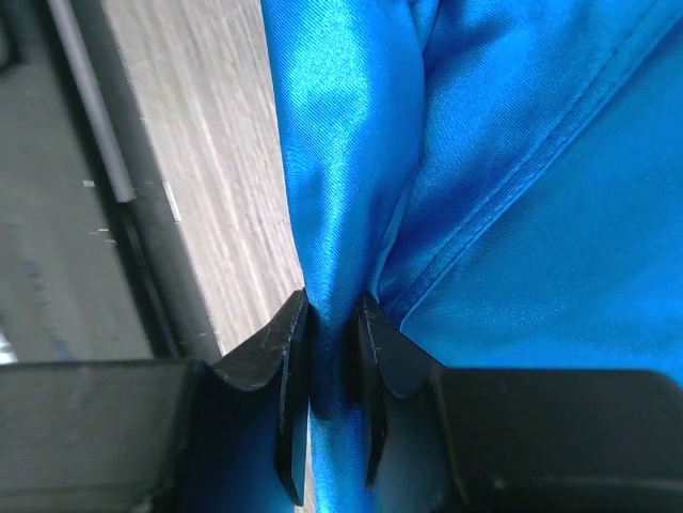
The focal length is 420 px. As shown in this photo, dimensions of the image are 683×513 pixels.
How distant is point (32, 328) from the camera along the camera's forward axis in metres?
0.225

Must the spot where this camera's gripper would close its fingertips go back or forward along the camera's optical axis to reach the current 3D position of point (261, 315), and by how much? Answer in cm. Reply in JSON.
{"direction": "forward", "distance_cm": 2.3}

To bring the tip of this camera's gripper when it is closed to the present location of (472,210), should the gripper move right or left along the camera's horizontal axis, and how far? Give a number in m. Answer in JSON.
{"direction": "right", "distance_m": 0.042}

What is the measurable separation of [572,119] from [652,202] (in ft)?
0.106

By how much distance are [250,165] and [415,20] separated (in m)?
0.077

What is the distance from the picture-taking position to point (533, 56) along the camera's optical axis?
0.115 metres

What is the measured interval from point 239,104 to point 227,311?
0.276 feet

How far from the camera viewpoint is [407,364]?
0.272ft

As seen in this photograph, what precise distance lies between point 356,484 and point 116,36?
196 mm

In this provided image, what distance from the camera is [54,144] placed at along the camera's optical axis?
19.6 centimetres

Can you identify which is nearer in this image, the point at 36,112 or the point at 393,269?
the point at 393,269

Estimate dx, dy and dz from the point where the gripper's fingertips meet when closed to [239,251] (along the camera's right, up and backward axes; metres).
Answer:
(-0.039, 0.020, -0.021)

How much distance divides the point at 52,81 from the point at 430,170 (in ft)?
0.593

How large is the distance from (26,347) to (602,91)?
29.0cm

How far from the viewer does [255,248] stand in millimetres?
167

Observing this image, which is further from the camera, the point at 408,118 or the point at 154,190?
the point at 154,190

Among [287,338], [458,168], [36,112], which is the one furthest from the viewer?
[36,112]

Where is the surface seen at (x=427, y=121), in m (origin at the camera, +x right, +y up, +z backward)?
(0.026, 0.041, -0.126)

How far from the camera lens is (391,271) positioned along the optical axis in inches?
5.33

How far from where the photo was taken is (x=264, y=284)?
16.9cm

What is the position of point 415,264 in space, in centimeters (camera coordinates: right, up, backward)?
(2.3, -0.3, -13.4)

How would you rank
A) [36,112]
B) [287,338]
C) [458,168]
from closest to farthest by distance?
1. [287,338]
2. [458,168]
3. [36,112]

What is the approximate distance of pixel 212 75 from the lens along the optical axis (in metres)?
0.159

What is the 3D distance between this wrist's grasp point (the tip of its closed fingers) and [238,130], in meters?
0.076

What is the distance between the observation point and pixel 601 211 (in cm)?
12.0

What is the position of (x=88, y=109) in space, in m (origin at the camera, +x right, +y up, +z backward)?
(-0.121, 0.069, -0.196)

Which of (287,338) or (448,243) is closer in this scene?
(287,338)
